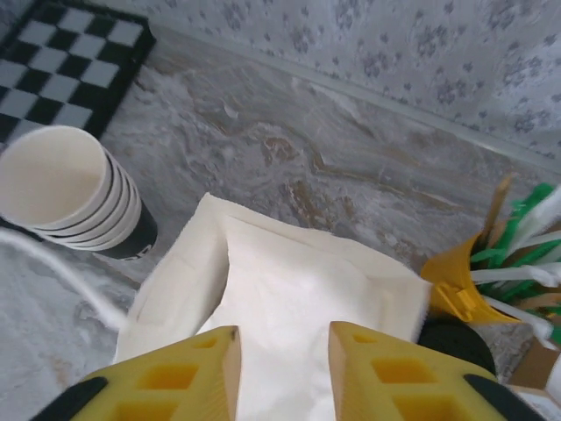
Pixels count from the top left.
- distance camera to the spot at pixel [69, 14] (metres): 0.513
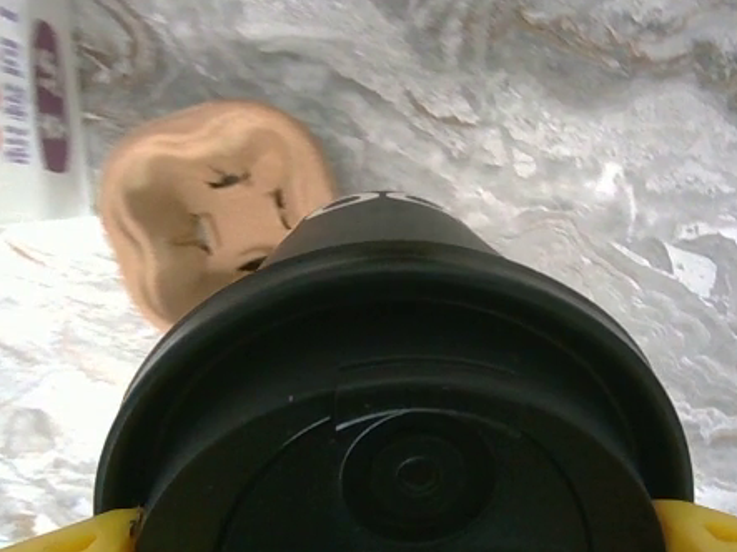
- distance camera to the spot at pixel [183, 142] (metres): 0.298
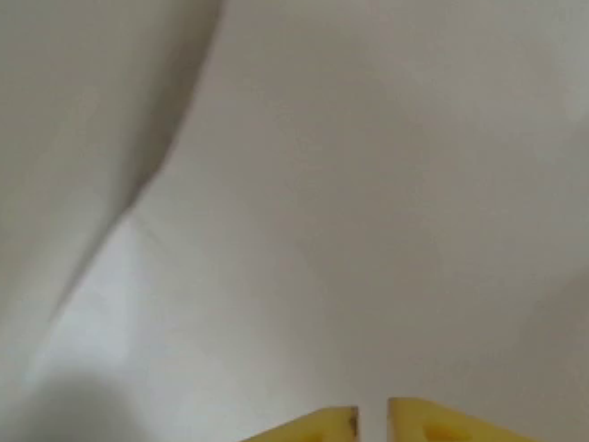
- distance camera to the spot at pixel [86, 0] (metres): 0.303
